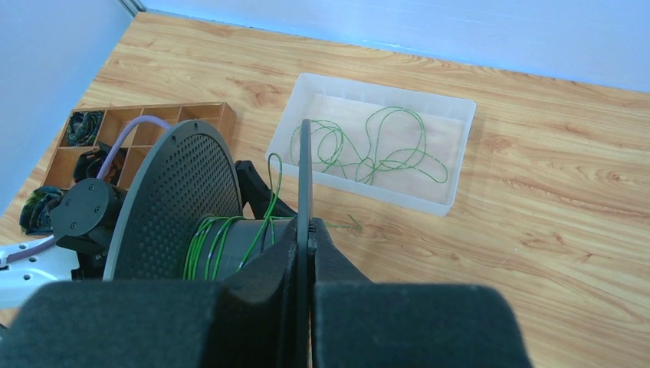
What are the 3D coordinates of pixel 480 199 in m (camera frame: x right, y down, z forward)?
(0.238, 0.027, 0.491)

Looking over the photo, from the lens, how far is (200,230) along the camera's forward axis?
17.1 cm

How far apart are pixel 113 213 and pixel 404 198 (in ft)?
1.146

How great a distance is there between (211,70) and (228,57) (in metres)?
0.044

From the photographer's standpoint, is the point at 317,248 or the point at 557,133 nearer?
the point at 317,248

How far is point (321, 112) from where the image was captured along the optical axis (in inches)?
23.55

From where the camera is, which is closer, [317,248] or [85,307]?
[85,307]

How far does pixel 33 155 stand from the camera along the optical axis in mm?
722

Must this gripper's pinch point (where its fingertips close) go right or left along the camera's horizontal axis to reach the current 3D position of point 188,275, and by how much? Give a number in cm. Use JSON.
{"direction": "left", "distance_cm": 5.8}

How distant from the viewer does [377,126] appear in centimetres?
56.5

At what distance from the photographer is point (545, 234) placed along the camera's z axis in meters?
0.457

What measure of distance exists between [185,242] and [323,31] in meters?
0.596

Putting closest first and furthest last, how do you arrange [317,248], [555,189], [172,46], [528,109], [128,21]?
[317,248] < [555,189] < [528,109] < [172,46] < [128,21]

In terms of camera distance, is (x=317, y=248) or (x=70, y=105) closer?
(x=317, y=248)

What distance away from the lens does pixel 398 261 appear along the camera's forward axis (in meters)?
0.483

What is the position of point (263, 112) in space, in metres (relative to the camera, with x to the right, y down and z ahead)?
(-0.112, -0.132, 0.627)

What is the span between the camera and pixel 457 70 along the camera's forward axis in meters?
0.576

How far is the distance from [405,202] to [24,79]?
2.614 ft

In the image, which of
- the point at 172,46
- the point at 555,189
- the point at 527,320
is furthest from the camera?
the point at 172,46

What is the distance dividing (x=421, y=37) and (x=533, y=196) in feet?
1.046

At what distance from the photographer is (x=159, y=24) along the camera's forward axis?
78.2cm

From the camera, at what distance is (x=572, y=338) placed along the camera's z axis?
40.9 centimetres

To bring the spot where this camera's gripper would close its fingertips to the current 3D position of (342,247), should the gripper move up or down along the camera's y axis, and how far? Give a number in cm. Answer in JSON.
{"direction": "down", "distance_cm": 8.1}

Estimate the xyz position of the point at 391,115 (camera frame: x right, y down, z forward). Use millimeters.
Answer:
(119, -114, 567)

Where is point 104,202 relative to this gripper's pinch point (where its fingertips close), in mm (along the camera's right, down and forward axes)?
(-193, -1, 150)

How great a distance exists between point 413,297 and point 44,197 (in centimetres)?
73.7

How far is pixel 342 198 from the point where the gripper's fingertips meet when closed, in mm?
388
